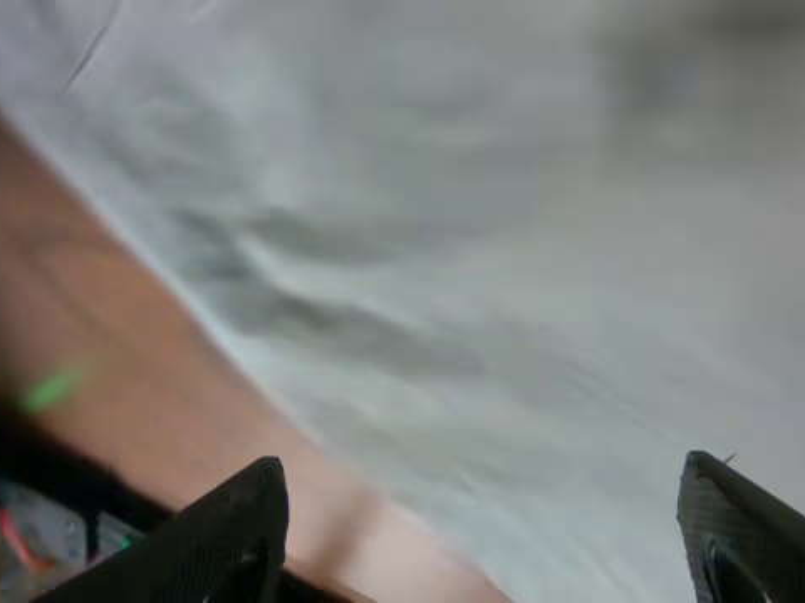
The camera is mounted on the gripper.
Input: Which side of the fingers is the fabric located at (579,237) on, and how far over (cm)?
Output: 3.6 centimeters right
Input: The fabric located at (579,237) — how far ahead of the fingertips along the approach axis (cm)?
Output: approx. 12.2 centimeters
